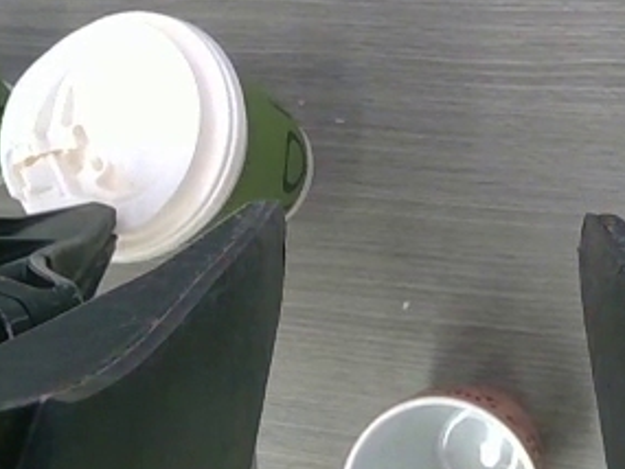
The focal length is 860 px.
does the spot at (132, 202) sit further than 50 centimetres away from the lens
No
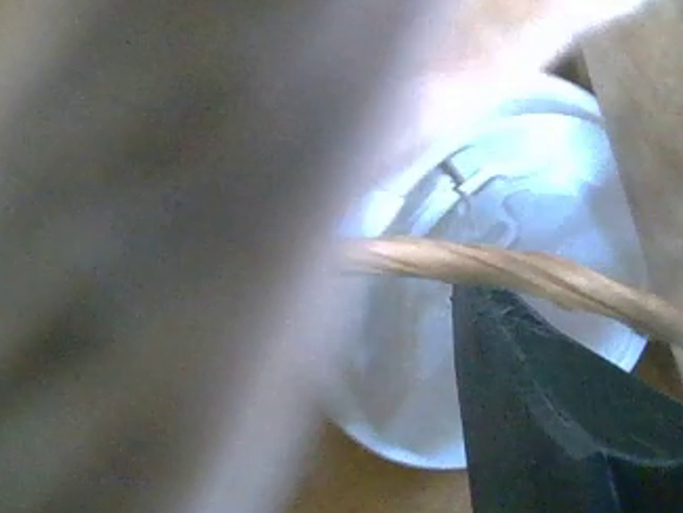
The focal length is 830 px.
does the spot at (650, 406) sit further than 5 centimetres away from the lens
Yes
